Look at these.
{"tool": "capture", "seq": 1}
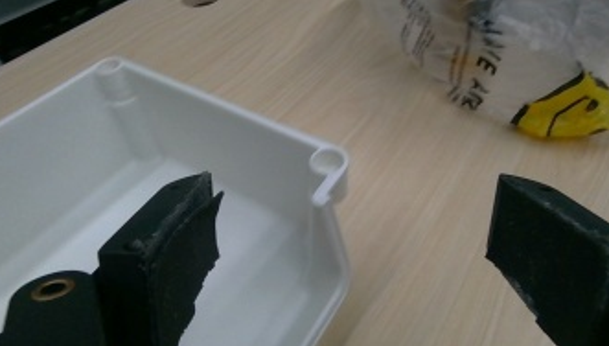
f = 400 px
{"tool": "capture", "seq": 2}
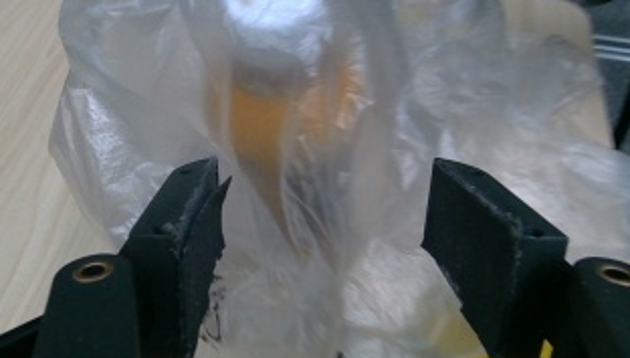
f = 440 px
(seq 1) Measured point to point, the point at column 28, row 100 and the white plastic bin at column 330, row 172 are 34.6 centimetres apart.
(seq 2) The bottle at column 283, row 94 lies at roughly 12.4 centimetres from the camera.
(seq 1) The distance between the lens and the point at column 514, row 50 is 25.2 centimetres.
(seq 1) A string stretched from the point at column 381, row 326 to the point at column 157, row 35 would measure 39.1 centimetres.
